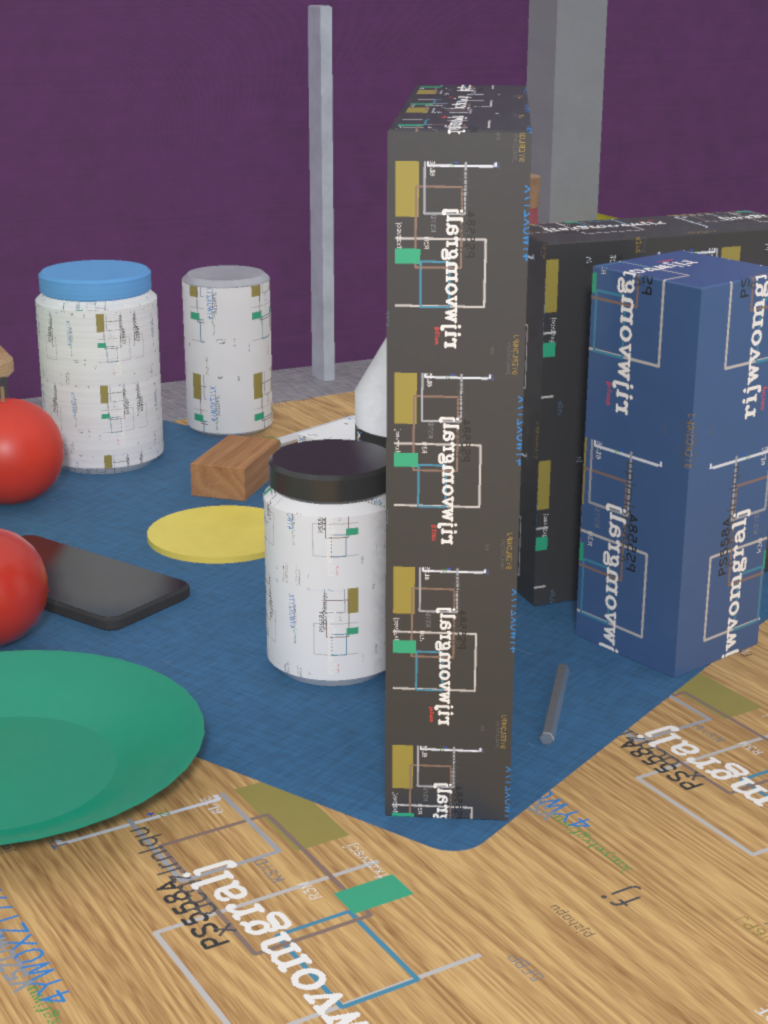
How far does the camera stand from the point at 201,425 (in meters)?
1.23

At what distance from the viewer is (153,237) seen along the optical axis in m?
3.96

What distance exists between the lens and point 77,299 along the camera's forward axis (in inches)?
43.52

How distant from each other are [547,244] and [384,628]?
0.727 feet

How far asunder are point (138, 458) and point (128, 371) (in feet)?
0.21

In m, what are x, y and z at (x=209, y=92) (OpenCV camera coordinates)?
(-0.424, -1.020, 3.913)

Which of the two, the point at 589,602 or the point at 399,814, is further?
the point at 589,602

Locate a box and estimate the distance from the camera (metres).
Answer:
(675, 460), 0.803 metres

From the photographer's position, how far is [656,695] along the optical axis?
2.684ft

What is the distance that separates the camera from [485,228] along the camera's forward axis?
0.61 metres

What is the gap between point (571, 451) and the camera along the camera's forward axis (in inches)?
35.45

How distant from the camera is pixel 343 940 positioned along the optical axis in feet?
2.03

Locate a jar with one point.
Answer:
(101,363)

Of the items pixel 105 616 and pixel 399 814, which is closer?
pixel 399 814

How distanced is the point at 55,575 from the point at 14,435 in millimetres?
145

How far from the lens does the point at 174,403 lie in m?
3.91

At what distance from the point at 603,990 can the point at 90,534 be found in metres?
0.54

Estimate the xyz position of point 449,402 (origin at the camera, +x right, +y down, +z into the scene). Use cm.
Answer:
(2.6, -4.3, 63.9)

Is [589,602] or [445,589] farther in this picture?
[589,602]
